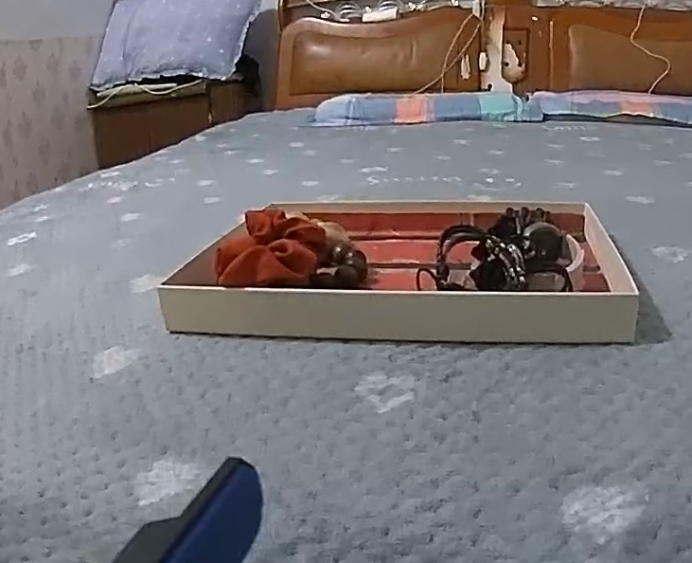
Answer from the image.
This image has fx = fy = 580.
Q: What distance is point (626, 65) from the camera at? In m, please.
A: 1.739 metres
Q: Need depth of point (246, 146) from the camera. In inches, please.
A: 54.8 inches
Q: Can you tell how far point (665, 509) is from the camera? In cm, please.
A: 19.5 centimetres
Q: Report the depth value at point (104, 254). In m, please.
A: 0.628 metres
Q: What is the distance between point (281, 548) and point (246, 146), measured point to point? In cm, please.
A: 127.4 centimetres
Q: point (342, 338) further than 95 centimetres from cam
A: No
